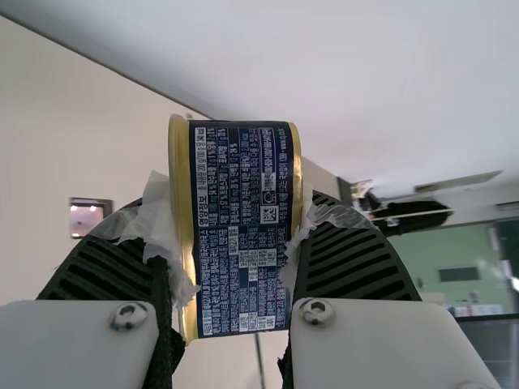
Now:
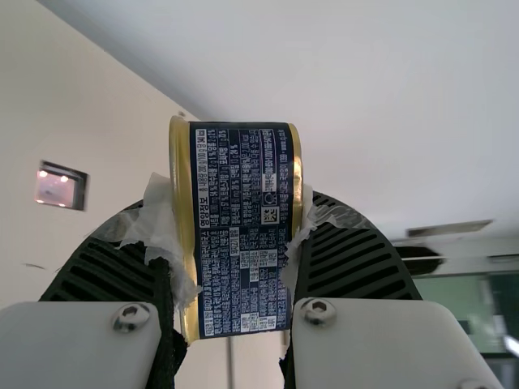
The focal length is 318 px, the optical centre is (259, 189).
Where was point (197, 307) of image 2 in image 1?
moved
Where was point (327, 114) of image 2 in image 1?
[333, 98]
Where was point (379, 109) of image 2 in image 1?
[387, 89]
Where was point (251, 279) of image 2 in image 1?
moved
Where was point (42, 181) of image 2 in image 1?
[73, 214]
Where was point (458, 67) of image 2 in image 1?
[468, 43]
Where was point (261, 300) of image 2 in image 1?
moved
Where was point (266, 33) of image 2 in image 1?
[269, 31]
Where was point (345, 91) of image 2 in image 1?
[352, 76]
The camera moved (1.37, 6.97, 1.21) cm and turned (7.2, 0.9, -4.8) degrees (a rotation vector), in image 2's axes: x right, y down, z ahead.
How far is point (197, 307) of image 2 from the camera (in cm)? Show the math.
In image 1: it moved, so can't triangulate
Depth by eye: about 11.3 cm
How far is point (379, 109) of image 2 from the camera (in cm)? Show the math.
In image 1: (387, 89)
Lens distortion: small
Corrected for the turn = (387, 89) rotated by (-7.2, -0.9, 4.8) degrees = (384, 142)
Disparity in y = 142 - 109 = 33 px
Pixels from centre = 142 - 189 = -47 px
Depth = (focal length * move down - pixels from centre * move ahead) / disparity = (318 * 6.97 - (-47) * 1.21) / 33 = (2216.46 - (-56.87)) / 33 = 2273.33 / 33 = 68.9 cm
